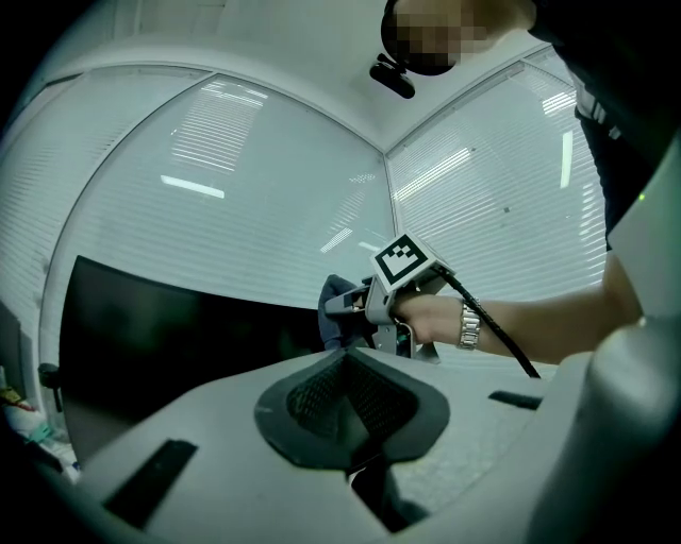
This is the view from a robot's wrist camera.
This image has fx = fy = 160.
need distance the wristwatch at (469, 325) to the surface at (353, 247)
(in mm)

The distance is about 545 mm.

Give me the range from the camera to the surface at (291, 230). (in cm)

It's 51.2 cm away.

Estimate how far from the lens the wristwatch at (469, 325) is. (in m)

0.137 m or so.

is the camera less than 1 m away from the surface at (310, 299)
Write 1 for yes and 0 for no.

1

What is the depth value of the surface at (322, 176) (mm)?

Roughly 657 mm.

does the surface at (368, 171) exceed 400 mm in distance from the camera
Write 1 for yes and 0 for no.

1

